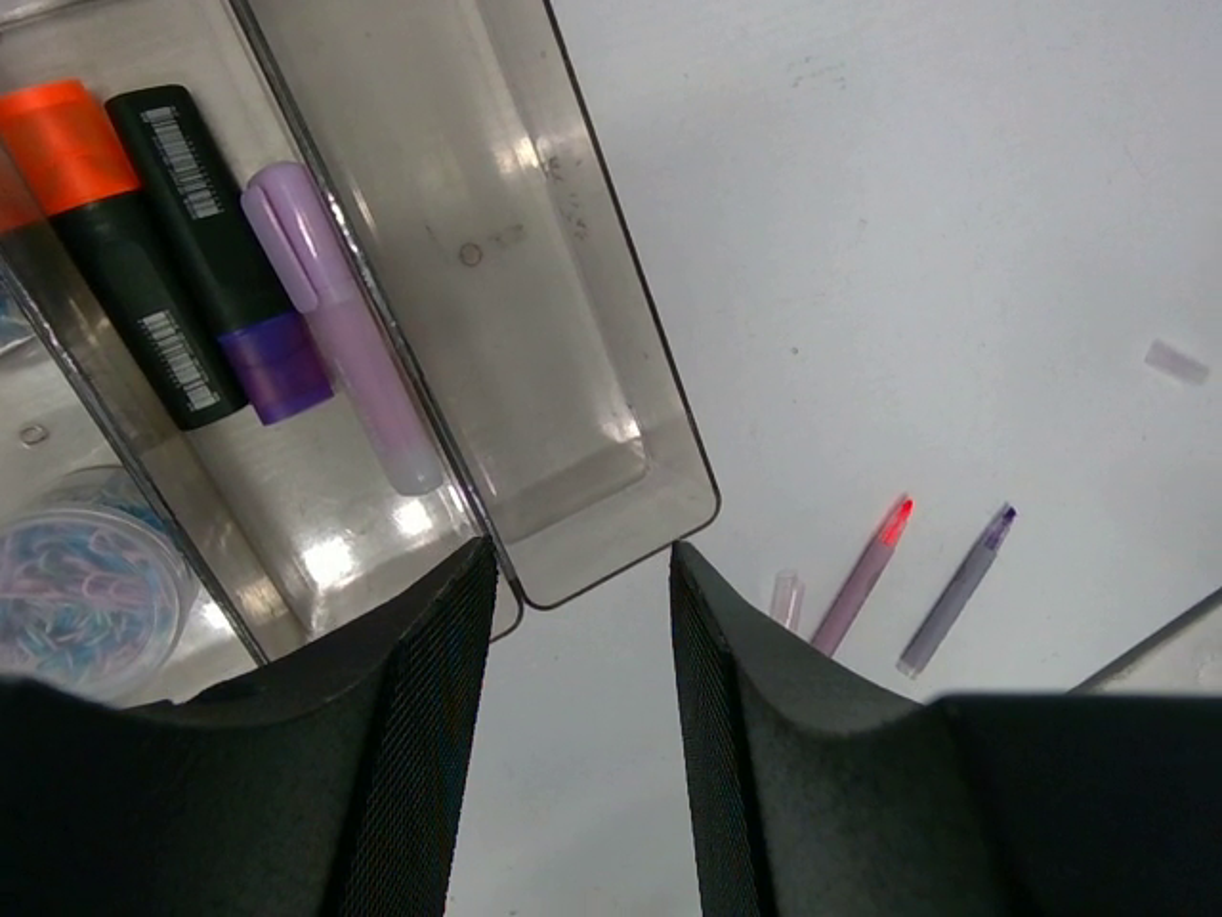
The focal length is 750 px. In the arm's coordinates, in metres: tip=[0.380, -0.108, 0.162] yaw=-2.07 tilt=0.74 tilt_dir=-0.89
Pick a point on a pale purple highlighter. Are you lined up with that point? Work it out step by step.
Pale purple highlighter: pixel (342, 323)
Spot straight below the gripper: (466, 429)
Offset right in the image: about -0.043 m
Offset up in the image: about 0.041 m
Image right, in the arm's axes = (cos(yaw), sin(yaw)) = (cos(-2.07), sin(-2.07)) = (-0.479, -0.878)
Image up, in the arm's axes = (-sin(yaw), cos(yaw)) = (0.878, -0.479)
Move = offset right * image right + offset up * image up = -0.043 * (-0.479, -0.878) + 0.041 * (0.878, -0.479) = (0.057, 0.018) m
New position = tip + move = (0.380, -0.108) + (0.057, 0.018) = (0.437, -0.090) m
Length of the move = sqrt(0.057^2 + 0.018^2) = 0.060 m
Lined up (within 0.02 m)? 0.060 >= 0.02, so no
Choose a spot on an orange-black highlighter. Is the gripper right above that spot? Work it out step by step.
Orange-black highlighter: pixel (71, 165)
Spot straight below the gripper: (466, 429)
Offset right in the image: about -0.115 m
Offset up in the image: about 0.086 m
Image right, in the arm's axes = (cos(yaw), sin(yaw)) = (cos(-2.07), sin(-2.07)) = (-0.479, -0.878)
Image up, in the arm's axes = (-sin(yaw), cos(yaw)) = (0.878, -0.479)
Move = offset right * image right + offset up * image up = -0.115 * (-0.479, -0.878) + 0.086 * (0.878, -0.479) = (0.131, 0.060) m
New position = tip + move = (0.380, -0.108) + (0.131, 0.060) = (0.511, -0.048) m
Length of the move = sqrt(0.131^2 + 0.060^2) = 0.144 m
Lined up (within 0.02 m)? 0.144 >= 0.02, so no
